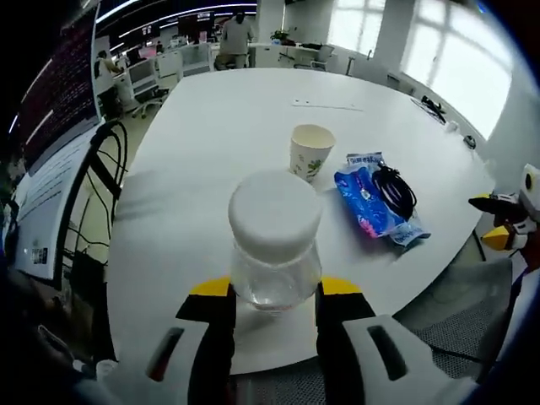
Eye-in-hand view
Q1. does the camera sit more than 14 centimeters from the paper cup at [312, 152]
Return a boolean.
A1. true

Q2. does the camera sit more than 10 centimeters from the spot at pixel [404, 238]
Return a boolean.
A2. true

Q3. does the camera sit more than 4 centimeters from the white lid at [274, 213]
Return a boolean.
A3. true

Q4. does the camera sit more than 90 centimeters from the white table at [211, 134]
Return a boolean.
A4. false

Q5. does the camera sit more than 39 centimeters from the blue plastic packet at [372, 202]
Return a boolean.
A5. false

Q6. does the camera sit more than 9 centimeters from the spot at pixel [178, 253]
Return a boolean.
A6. true

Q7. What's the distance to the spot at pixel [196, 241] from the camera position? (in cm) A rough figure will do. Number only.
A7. 23

